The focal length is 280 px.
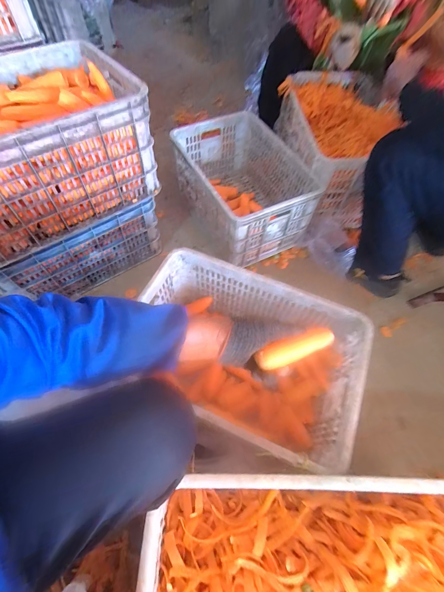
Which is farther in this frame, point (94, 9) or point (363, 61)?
point (94, 9)

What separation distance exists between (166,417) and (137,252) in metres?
0.781

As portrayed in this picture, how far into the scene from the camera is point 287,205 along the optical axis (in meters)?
0.878

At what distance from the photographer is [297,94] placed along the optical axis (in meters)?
1.135

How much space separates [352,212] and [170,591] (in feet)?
4.003

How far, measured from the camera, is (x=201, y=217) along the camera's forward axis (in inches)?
44.16

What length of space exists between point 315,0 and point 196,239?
3.170 feet

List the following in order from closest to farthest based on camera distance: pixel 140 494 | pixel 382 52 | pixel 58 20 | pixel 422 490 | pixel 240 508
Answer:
pixel 140 494 → pixel 422 490 → pixel 240 508 → pixel 382 52 → pixel 58 20

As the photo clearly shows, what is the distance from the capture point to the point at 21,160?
0.574 m

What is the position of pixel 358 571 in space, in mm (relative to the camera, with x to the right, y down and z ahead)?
(221, 447, 450)

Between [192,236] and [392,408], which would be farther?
[192,236]

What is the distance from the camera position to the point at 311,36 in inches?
41.67

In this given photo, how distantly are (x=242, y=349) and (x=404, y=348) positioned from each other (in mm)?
822

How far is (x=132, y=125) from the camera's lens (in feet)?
2.139

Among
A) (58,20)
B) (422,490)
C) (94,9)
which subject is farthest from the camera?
(58,20)

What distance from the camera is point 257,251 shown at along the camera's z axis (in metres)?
1.038

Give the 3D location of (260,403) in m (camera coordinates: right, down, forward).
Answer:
(0.105, 0.293, 0.760)

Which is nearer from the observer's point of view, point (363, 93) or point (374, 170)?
point (374, 170)

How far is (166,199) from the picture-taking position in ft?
3.910

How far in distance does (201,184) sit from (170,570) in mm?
993

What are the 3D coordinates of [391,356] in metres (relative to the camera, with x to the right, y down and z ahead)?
(0.564, 0.201, 0.928)

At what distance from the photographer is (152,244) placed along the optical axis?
103.2cm

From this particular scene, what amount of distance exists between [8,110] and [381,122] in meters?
1.175
